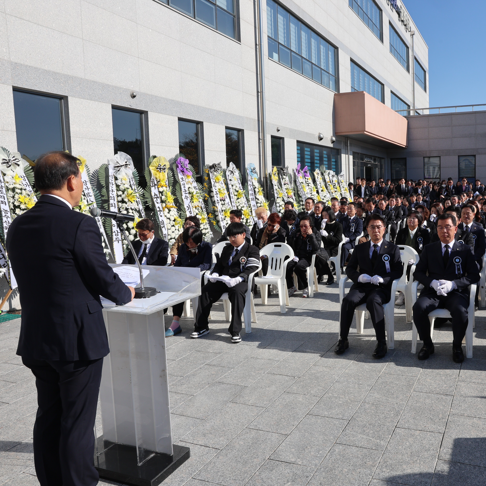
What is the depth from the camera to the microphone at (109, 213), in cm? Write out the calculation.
Edge pixels: (89, 211), (134, 220)
Actual span across the view ≈ 25.0 cm
Span in pixels = √((134 - 89)² + (220 - 211)²) = 46 px
Focal length ≈ 460 px
Distance from the camera = focal length · actual span / span in pixels = 460 · 25.0 / 46 = 250.0 cm
